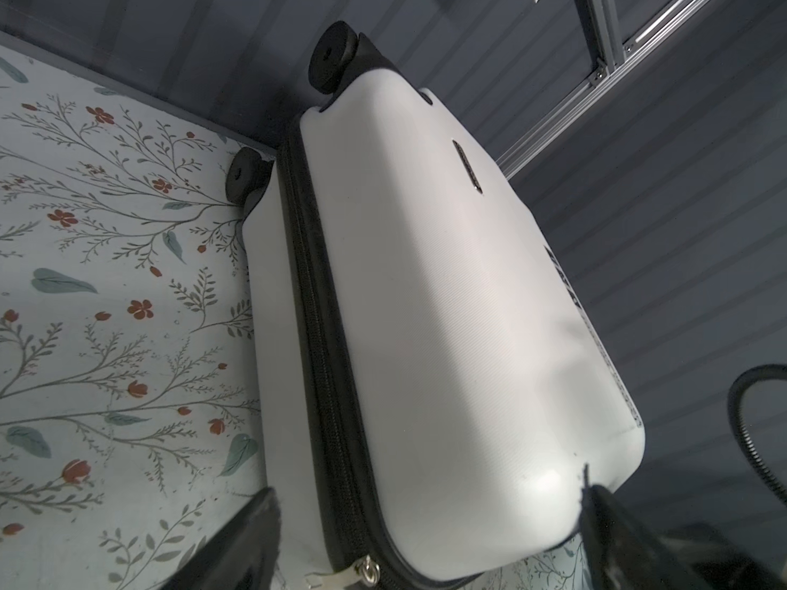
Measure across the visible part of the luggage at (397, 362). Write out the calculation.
Physical size ≈ 32.3 cm
Edges: (281, 142), (505, 564)
Apparent size = √((505 − 281)² + (564 − 142)²) = 478 px
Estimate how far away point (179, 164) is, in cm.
36.8
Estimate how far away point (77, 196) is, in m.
0.28
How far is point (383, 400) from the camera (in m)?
0.20
